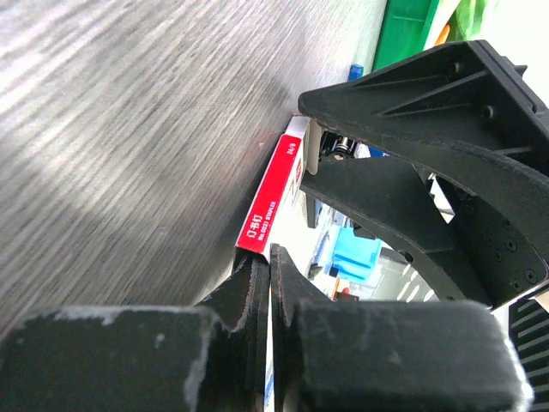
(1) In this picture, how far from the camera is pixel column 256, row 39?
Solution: 10.8 cm
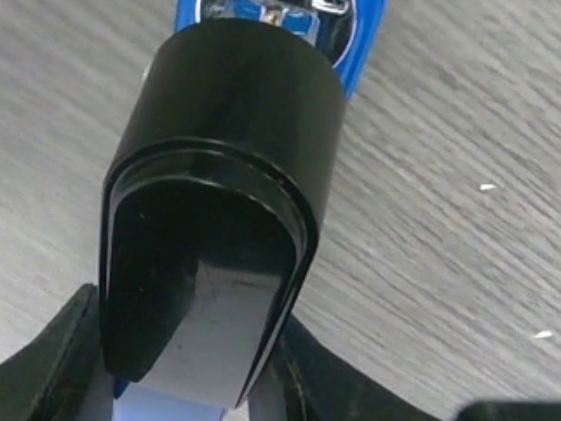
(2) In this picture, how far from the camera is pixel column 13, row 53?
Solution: 14.2 cm
